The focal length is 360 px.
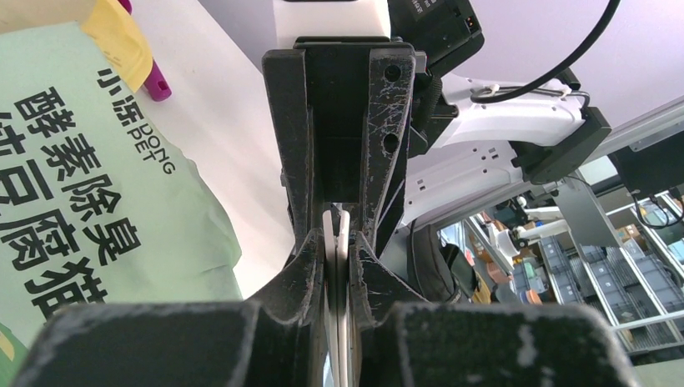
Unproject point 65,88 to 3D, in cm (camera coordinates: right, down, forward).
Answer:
(-15.7, -5.9, 20.1)

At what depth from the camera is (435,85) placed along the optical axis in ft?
0.925

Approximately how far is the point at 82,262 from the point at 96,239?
1.3 cm

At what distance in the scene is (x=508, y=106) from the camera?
359 mm

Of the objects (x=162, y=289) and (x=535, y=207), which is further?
(x=535, y=207)

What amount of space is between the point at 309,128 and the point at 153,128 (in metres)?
0.105

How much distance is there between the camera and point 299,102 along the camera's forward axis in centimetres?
17.7

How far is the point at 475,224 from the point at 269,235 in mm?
1015

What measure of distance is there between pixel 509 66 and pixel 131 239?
2.309 feet

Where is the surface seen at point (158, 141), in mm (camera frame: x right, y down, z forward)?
(-111, -32, 217)

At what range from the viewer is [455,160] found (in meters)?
0.507

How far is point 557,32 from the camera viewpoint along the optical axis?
632mm

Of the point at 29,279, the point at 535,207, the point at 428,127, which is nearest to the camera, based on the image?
the point at 29,279

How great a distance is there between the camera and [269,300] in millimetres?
77

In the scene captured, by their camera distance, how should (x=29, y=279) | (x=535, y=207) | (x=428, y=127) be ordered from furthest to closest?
(x=535, y=207)
(x=428, y=127)
(x=29, y=279)

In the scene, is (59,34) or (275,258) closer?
(59,34)

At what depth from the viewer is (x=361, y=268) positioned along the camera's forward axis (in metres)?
0.098

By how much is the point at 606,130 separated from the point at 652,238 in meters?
4.294

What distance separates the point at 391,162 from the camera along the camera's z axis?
177mm

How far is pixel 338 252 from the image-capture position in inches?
4.90

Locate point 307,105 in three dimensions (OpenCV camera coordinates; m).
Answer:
(-0.017, -0.044, 0.179)

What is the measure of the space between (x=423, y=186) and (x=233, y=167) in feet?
0.946

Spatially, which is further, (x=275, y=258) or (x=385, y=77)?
(x=275, y=258)
